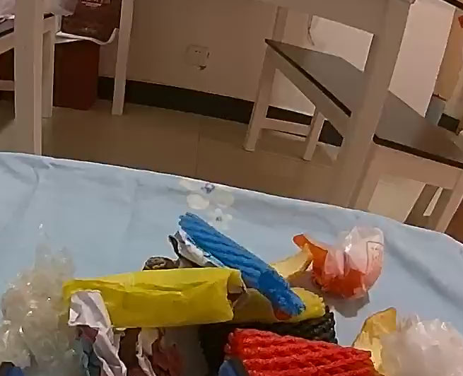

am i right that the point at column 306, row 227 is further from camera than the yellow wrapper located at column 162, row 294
Yes.
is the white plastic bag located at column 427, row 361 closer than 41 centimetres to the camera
Yes.
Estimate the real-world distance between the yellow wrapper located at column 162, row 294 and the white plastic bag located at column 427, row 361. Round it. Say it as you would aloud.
Sixteen centimetres.
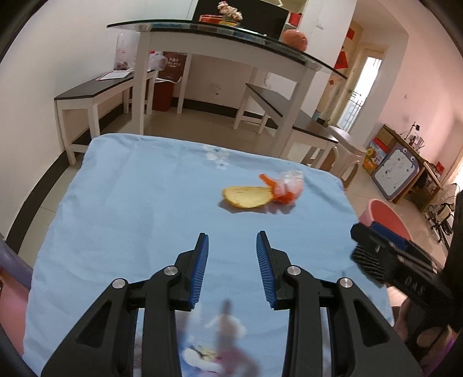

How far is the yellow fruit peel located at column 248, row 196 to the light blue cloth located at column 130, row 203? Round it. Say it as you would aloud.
Sixteen centimetres.
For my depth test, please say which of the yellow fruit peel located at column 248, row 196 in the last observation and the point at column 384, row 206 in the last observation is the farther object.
The point at column 384, row 206 in the last observation.
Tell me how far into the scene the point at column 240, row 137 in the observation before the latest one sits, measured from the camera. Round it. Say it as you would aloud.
One hundred eighty-five centimetres.
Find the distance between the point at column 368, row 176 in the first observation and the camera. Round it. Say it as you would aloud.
Eighty-six centimetres.
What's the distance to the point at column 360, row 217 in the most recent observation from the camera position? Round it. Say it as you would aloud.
Thirty-one centimetres.
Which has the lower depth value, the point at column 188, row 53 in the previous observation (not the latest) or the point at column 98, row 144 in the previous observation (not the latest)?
The point at column 98, row 144 in the previous observation (not the latest).
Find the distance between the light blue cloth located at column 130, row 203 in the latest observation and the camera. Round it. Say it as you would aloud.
Twenty centimetres.
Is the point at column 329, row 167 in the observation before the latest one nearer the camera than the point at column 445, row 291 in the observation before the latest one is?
No.
